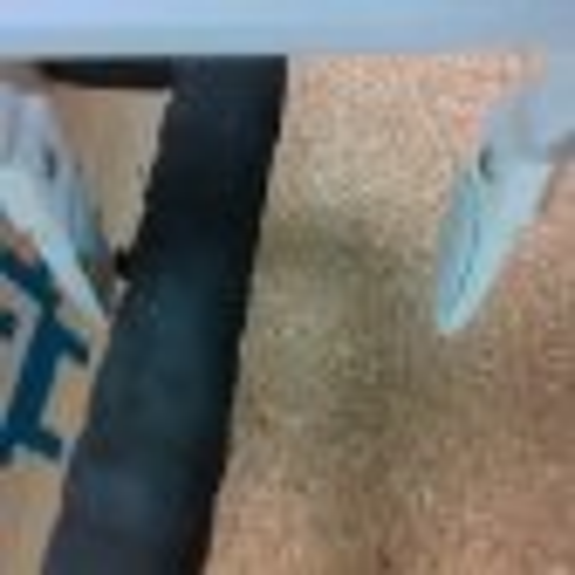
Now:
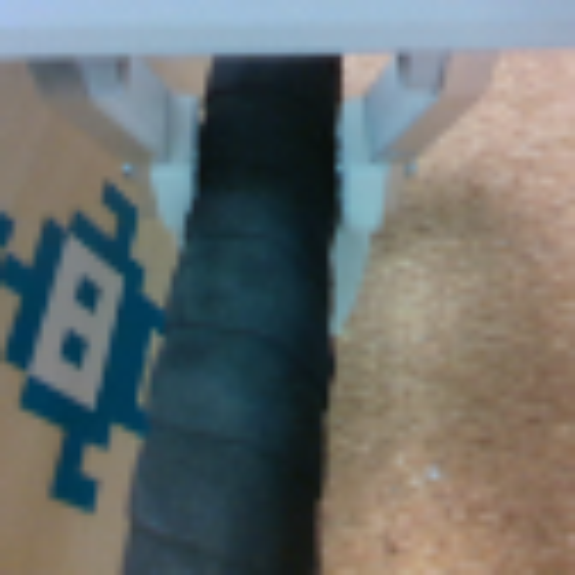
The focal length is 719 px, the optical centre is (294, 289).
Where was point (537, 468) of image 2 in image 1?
[522, 505]
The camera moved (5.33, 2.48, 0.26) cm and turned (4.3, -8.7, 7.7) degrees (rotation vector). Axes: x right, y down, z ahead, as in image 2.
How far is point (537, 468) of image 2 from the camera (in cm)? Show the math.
In image 1: (522, 505)
Lens distortion: small
Corrected for the turn = (522, 505) rotated by (-4.3, 8.7, -7.7) degrees = (691, 538)
Shift in x = 691 - 537 = 154 px
Pixels from centre = 691 - 294 = 397 px
Depth = (focal length * move right - pixels from centre * move ahead) / shift = (719 * 5.33 - 397 * 0.26) / 154 = (3832.27 - 103.22) / 154 = 3729.05 / 154 = 24.2 cm
